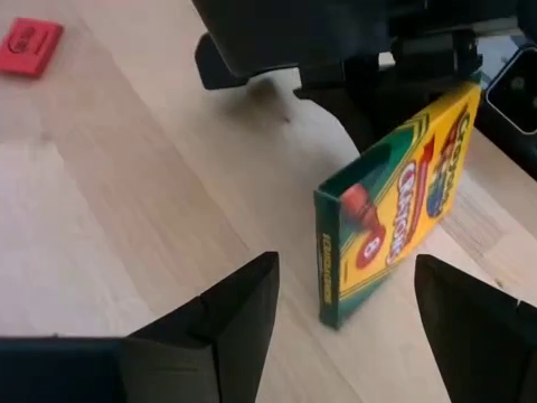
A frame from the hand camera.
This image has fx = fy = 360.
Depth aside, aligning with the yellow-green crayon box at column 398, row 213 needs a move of 24 millimeters to the right and 4 millimeters up.
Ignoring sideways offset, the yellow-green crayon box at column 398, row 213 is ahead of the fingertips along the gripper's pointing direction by 37 millimeters.
